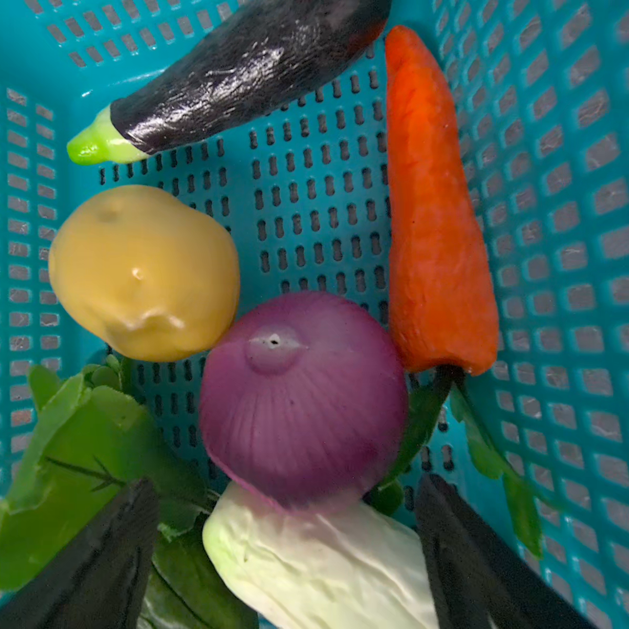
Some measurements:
Query: How wide is the purple onion where the fingers would close on it?
Result: Around 6.8cm.
Query: Could you tell me how far apart the dark eggplant seen at [282, 46] and the orange carrot seen at [443, 306] really are?
Result: Around 11.8cm.
